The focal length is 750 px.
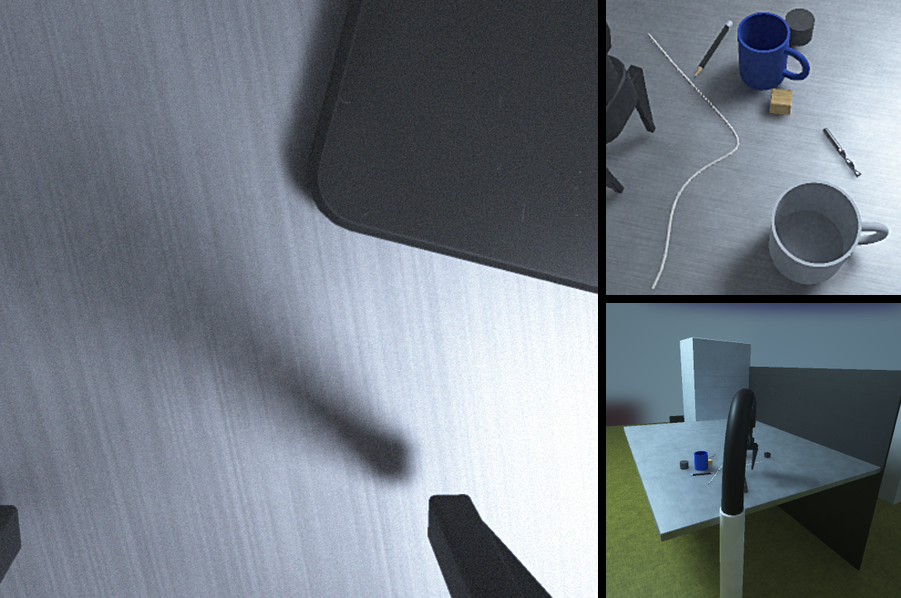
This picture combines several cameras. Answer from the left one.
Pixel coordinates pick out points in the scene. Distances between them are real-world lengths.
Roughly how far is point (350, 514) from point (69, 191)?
0.09 meters

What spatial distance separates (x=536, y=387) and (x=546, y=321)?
0.046 ft

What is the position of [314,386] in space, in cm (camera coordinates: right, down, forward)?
(0.3, 1.8, 15.4)

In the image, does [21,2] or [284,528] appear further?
[284,528]

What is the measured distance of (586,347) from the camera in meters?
0.16

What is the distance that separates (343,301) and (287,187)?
0.03 meters

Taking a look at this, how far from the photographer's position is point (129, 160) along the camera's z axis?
14.1cm

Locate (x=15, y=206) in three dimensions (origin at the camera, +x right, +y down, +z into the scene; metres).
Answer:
(-0.053, -0.017, 0.141)

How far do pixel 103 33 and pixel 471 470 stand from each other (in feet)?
0.38

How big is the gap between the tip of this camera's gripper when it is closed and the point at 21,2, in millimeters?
104

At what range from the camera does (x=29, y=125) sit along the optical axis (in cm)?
13.8

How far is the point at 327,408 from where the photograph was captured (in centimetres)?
15.5

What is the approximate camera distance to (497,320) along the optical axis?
15.4cm

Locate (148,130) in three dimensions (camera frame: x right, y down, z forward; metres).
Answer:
(-0.028, -0.032, 0.140)

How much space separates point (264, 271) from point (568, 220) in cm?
5.9

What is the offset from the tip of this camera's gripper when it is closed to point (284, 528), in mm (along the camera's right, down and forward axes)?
(12, 5, 12)

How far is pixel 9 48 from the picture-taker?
135 millimetres

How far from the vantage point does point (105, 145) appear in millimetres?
140

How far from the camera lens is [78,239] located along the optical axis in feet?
0.47

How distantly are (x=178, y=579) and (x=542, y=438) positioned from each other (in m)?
0.08

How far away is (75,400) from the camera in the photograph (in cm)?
15.1
